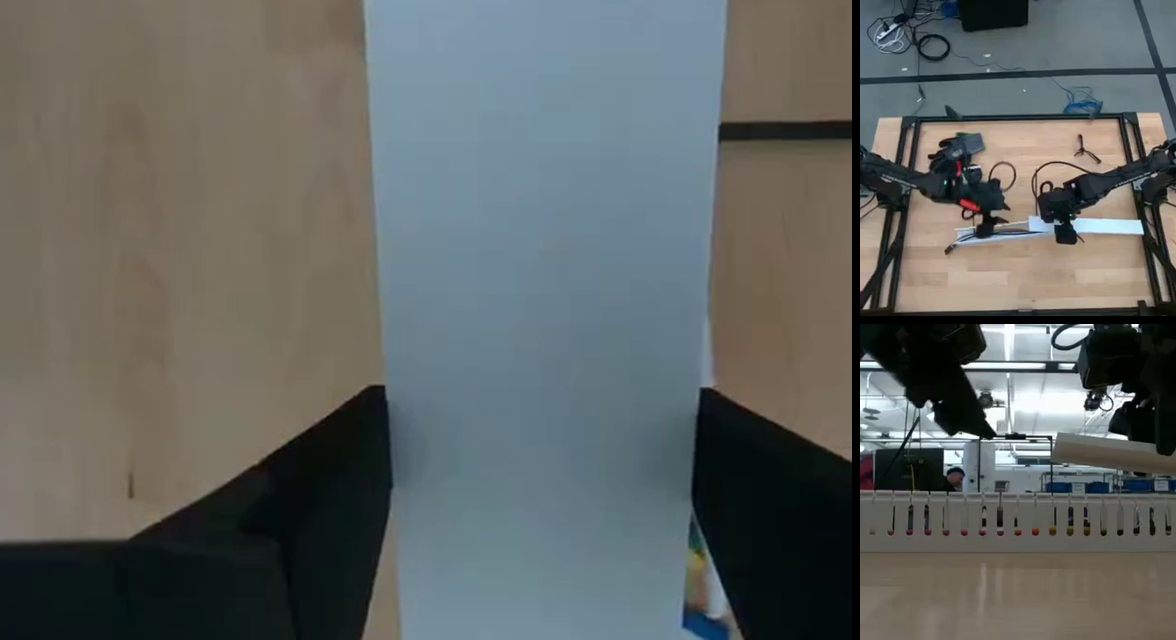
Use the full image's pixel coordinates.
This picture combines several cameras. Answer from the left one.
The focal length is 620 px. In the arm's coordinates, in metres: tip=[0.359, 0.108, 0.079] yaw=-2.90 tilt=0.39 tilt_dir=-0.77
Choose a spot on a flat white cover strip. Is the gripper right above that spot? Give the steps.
Flat white cover strip: at (540, 245)
Where the gripper would land: (540, 408)
Error right in the picture ≈ 0.001 m
Error up in the picture ≈ 0.029 m
Picture right, in the arm's axes = (cos(yaw), sin(yaw)) = (cos(-2.90), sin(-2.90)) = (-0.971, -0.239)
Picture up, in the arm's axes = (-sin(yaw), cos(yaw)) = (0.239, -0.971)
Move = error right × picture right + error up × picture up = 0.001 × (-0.971, -0.239) + 0.029 × (0.239, -0.971) = (0.006, -0.028) m
Goal = tip + move = (0.359, 0.108) + (0.006, -0.028) = (0.365, 0.080) m
Length of the move = √(0.006² + (-0.028)²) = 0.029 m
Lined up (within 0.02 m)? 0.029 ≥ 0.02, so no
